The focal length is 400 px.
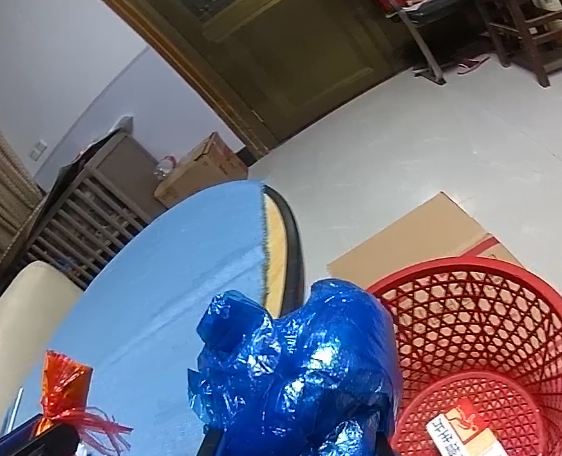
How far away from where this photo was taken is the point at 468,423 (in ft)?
0.867

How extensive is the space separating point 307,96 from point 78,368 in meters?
2.674

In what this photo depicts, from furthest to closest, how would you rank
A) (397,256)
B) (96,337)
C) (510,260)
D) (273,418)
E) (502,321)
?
(96,337) → (397,256) → (510,260) → (502,321) → (273,418)

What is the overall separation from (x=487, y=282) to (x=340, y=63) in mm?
2516

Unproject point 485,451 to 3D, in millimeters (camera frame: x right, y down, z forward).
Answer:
(160, 162, 237)

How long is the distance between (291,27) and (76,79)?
1469 mm

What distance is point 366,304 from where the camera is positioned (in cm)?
12.7

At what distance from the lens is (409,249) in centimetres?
52.8

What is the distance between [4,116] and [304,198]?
242.2 cm

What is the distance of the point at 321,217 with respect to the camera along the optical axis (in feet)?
5.533

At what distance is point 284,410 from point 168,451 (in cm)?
25.1

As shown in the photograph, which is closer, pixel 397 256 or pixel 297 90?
pixel 397 256

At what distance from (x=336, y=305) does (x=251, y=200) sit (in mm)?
436

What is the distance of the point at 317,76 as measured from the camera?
2561 millimetres

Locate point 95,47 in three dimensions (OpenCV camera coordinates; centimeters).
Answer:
(-122.3, -131.1, 229.0)

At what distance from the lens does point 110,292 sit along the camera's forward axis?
2.387 feet

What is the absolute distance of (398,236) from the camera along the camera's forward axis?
560mm

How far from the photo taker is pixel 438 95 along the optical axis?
1893 millimetres

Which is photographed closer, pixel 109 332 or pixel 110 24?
pixel 109 332

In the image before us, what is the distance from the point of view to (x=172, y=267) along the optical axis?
0.577 m

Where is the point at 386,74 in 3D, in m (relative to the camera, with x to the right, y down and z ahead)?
(0.700, -1.104, 2.536)

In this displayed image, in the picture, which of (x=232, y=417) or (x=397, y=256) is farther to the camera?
(x=397, y=256)

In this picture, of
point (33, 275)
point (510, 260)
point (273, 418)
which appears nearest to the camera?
point (273, 418)
